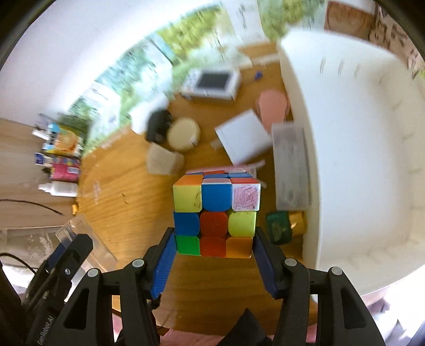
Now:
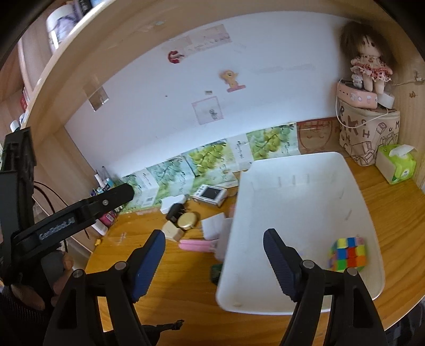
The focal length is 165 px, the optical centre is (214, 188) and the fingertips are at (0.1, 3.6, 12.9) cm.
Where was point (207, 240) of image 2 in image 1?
[238, 165]
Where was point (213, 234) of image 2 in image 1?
[249, 154]
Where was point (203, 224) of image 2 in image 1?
[221, 136]
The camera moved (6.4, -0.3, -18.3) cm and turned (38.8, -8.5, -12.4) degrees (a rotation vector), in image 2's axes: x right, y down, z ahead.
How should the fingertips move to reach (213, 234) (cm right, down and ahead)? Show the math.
In image 1: (249, 154)
Lens distortion: small
With the camera's turn undone = (249, 154) rotated by (-38.8, 8.5, 12.4) degrees = (276, 287)
Shift in x = 276 - 213 = 63 px
Pixels from centre = 276 - 214 = 62 px
Depth = (focal length · move right - pixels from centre · move ahead) / shift = (165 · 6.4 - 62 · (-18.3)) / 63 = (1056 - (-1134.6)) / 63 = 2190.6 / 63 = 34.8 cm
Right of the camera ≈ -0.2 cm
Down from the camera ≈ 10.1 cm
Offset = (right, down, depth) - fingertips = (-0.2, 10.1, 34.8) - (0.1, 3.6, 12.9) = (-0.3, 6.5, 21.9) cm
If I closed now, would that point be between the fingertips? no
